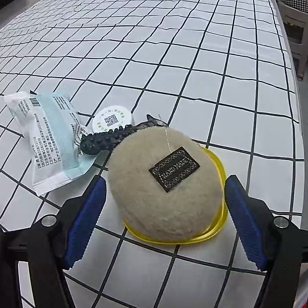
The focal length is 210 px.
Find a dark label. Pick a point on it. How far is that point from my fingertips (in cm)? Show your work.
Where the fingertips would meet: pixel (167, 188), depth ≈ 12.9 cm
Dark label: pixel (174, 167), depth ≈ 11.2 cm
Ahead = object depth - fingertip depth = 11.2 - 12.9 = -1.7 cm
Right of the fingertips ≈ 0.4 cm
Down from the fingertips ≈ -1.7 cm
Total distance = sqrt(ahead^2 + right^2 + down^2) = sqrt((-1.7)^2 + 0.4^2 + (-1.7)^2) = 2.4 cm
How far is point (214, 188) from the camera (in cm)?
11.4
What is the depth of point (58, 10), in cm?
45.3
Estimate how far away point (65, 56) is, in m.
0.284
